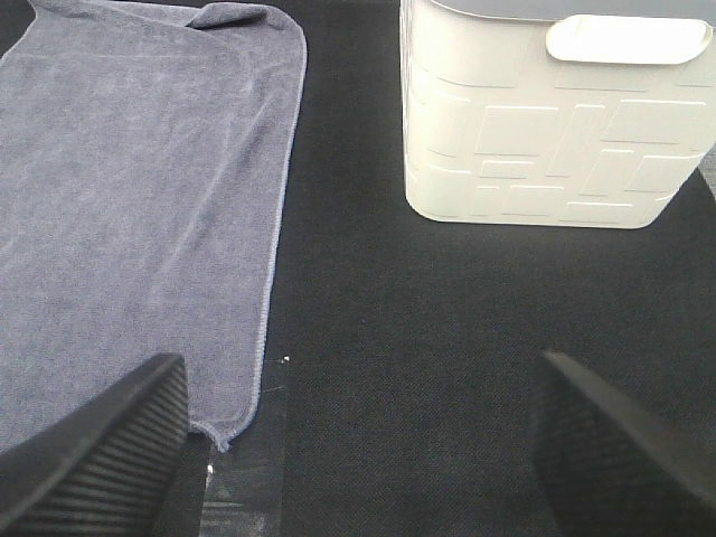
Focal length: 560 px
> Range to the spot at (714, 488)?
Approximately 0.071 meters
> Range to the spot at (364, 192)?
Approximately 0.465 meters
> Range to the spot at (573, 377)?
Approximately 0.104 meters
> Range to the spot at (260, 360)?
Approximately 0.369 meters
